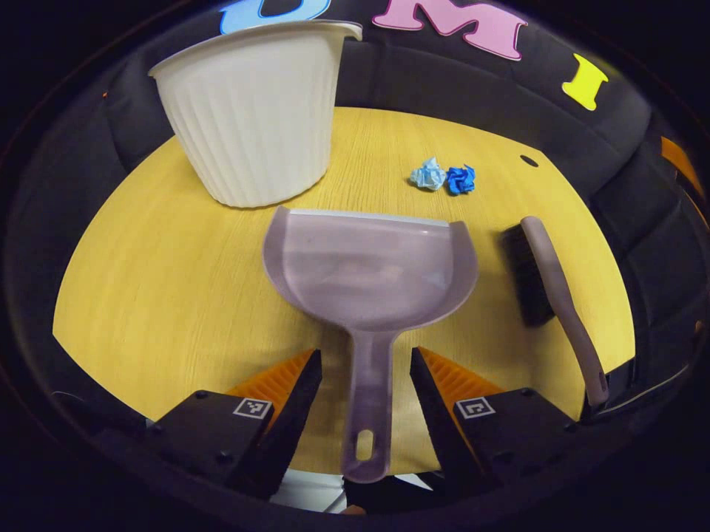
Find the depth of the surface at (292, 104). Approximately 150 millimeters.
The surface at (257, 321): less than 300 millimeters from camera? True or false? True.
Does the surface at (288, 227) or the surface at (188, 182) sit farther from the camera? The surface at (188, 182).
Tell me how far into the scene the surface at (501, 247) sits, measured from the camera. Approximately 248 millimeters.
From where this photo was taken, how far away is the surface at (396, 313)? Approximately 194 millimeters.
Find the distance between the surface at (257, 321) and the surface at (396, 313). Approximately 120 millimeters.
